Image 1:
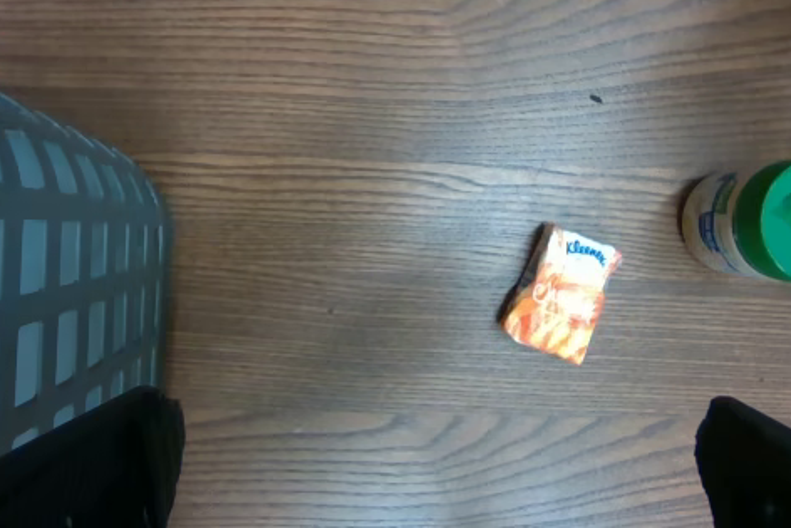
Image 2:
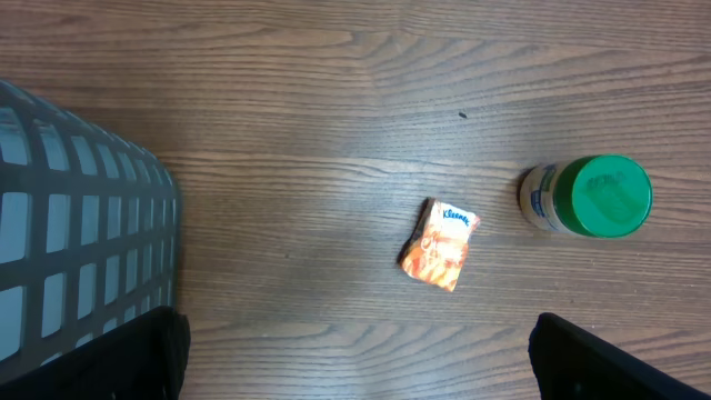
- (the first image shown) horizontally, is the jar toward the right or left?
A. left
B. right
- B
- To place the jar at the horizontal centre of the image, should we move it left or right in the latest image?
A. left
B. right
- A
